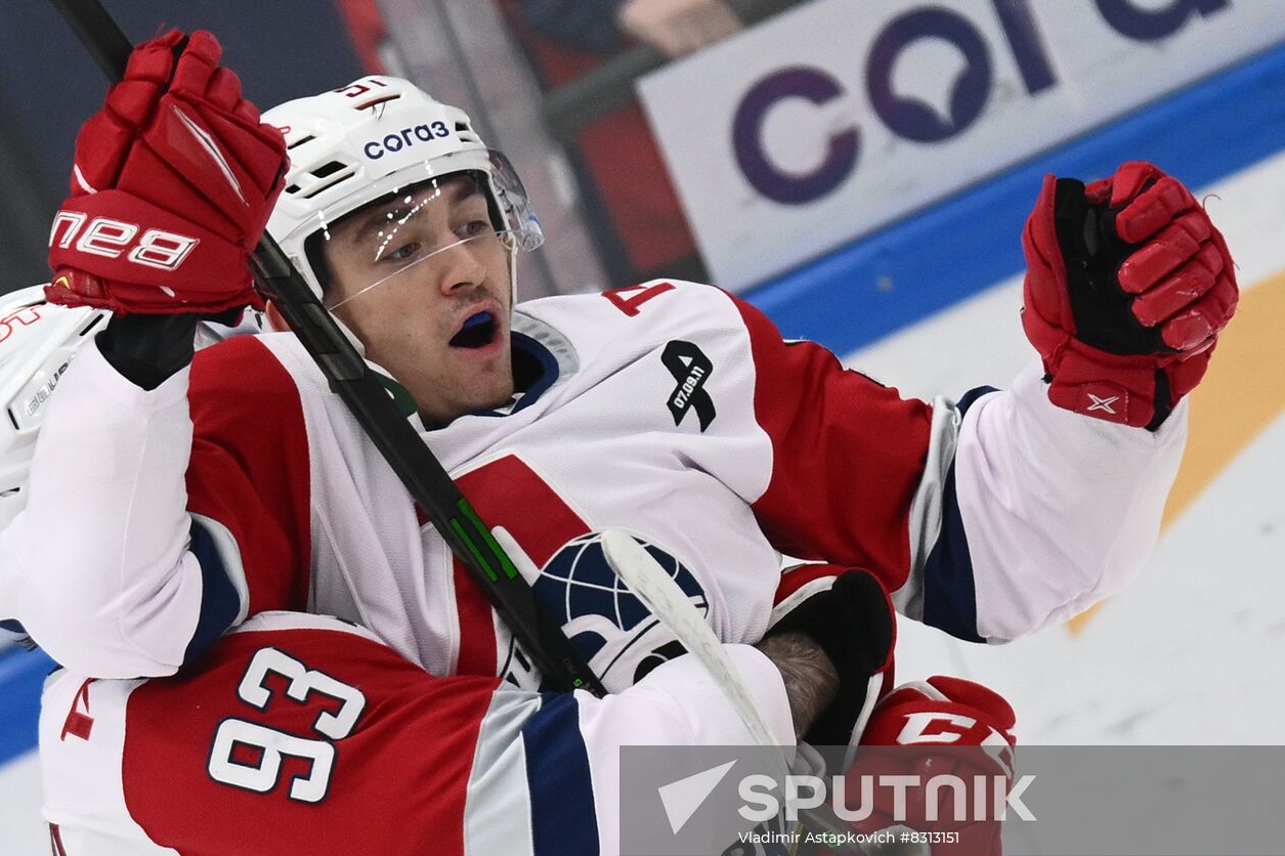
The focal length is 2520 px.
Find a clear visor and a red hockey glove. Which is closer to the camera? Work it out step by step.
Clear visor: pixel (428, 228), depth ~ 266.5 cm
Red hockey glove: pixel (167, 188), depth ~ 214.9 cm
Depths: 214.9 < 266.5
Closer: red hockey glove
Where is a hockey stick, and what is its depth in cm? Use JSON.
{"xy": [714, 662], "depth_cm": 227.4}
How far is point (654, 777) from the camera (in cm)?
228.2
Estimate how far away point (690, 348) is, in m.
2.685
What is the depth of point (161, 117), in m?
2.135
